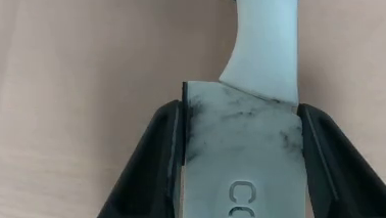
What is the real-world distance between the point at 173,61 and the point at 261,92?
0.067 meters

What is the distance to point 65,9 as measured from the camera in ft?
0.602

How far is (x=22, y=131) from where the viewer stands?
0.558 feet

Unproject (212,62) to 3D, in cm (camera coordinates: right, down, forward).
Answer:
(1.1, -2.3, 17.2)

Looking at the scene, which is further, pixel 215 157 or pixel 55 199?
pixel 55 199

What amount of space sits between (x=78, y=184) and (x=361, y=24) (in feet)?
0.545

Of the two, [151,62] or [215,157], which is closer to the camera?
[215,157]

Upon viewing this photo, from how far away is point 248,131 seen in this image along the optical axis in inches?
4.61

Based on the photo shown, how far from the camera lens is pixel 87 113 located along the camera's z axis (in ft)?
0.559

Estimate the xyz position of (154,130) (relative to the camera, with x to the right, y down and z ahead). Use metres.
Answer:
(-0.012, 0.007, 0.109)

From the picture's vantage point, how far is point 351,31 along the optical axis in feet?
0.564

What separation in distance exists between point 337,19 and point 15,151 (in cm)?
17.6

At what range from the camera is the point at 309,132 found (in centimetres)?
11.0

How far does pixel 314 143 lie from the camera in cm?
10.4

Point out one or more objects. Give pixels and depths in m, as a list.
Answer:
- knife (243, 153): 0.116 m

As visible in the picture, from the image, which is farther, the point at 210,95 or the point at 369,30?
the point at 369,30

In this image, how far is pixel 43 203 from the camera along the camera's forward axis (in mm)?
162

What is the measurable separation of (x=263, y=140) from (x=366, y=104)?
3.17 inches
